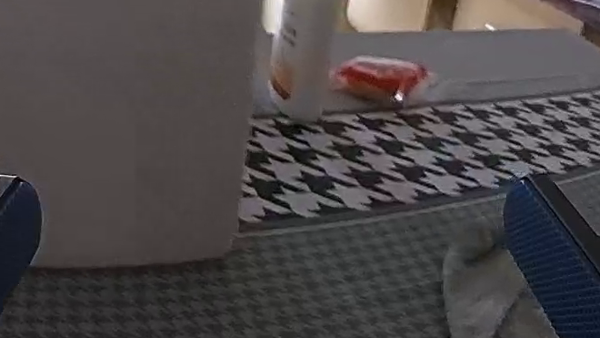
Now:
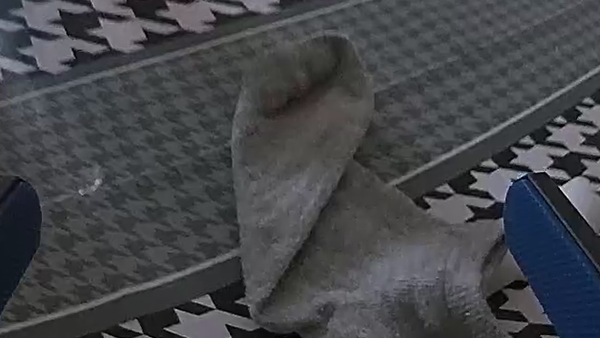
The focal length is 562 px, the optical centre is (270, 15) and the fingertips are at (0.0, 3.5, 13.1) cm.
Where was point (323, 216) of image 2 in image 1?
[503, 324]
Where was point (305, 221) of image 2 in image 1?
[494, 324]
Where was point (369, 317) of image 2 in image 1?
out of view
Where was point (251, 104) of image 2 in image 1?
[457, 254]
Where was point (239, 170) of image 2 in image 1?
[449, 294]
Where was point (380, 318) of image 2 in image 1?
out of view
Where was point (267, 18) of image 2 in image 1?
[454, 199]
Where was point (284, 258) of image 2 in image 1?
out of view
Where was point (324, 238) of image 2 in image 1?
[503, 337]
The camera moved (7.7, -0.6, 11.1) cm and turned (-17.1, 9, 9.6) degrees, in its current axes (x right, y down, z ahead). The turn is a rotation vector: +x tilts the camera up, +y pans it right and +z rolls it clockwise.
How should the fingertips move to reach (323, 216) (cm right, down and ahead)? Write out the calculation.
Match in image 1: (503, 324)
Lens distortion: too large to triangulate
Estimated depth ~ 17.5 cm
Right of the camera ~ 1.8 cm
Down from the camera ~ 6.6 cm
From the fingertips = (right, down, depth) - fingertips = (1.8, 6.6, 17.5) - (0.0, 3.5, 13.1) = (1.8, 3.1, 4.4) cm
Would the fingertips close on that exact spot? no
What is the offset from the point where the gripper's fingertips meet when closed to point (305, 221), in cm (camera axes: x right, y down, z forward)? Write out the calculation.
Match in image 1: (494, 324)
Lens distortion: too large to triangulate
Estimated depth ~ 16.7 cm
Right of the camera ~ 1.1 cm
Down from the camera ~ 6.4 cm
From the fingertips = (right, down, depth) - fingertips = (1.1, 6.4, 16.7) - (0.0, 3.5, 13.1) = (1.1, 2.9, 3.6) cm
Would the fingertips close on that exact spot? no
